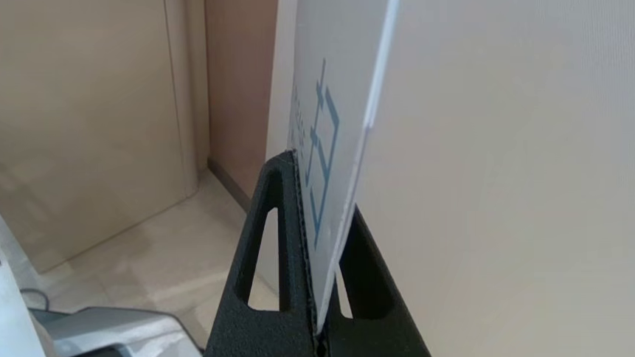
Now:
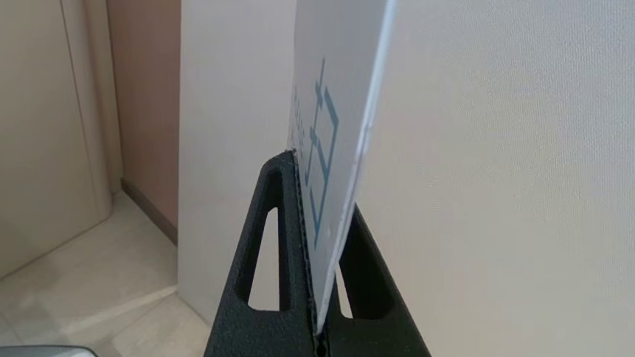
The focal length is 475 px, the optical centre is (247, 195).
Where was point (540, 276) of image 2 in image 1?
out of view
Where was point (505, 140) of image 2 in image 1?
[614, 144]
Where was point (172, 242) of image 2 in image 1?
hidden
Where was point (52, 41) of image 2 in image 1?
[153, 26]
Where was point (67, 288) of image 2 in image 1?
[155, 257]
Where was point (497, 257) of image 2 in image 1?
[594, 264]
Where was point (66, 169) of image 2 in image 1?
[159, 146]
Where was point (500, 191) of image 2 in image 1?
[603, 196]
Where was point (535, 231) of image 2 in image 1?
out of view
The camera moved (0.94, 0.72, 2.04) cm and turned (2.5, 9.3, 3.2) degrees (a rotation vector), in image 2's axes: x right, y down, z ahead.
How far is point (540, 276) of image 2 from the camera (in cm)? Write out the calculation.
In image 1: out of view, so can't triangulate
Estimated depth ≈ 39.3 cm
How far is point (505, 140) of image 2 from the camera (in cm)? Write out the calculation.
In image 1: (614, 144)
Lens distortion: too large to triangulate
Estimated depth ≈ 35.3 cm
